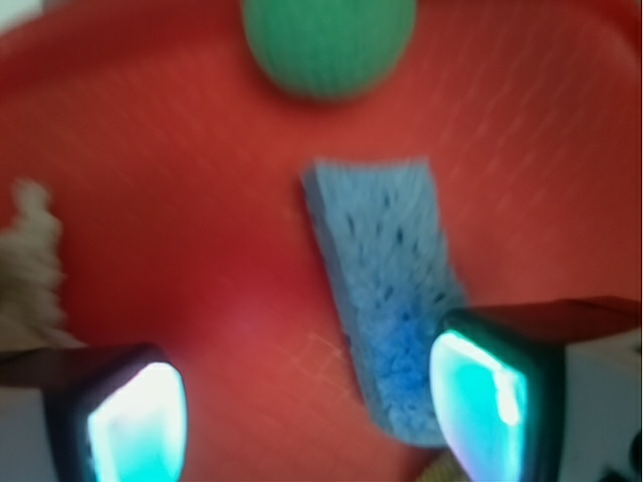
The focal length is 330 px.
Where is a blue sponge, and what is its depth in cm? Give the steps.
Pixel: (380, 238)
Edges: (362, 166), (440, 446)
Size in the image = sqrt((440 - 362)^2 + (446 - 166)^2) = 291 px
True size ≈ 6.3 cm
Depth = focal length * true size / size in the image = 330 * 6.3 / 291 = 7.1 cm
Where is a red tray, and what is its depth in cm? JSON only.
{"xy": [139, 107], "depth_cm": 9.4}
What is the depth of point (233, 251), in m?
0.09
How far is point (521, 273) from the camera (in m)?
0.09
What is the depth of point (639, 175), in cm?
9.4
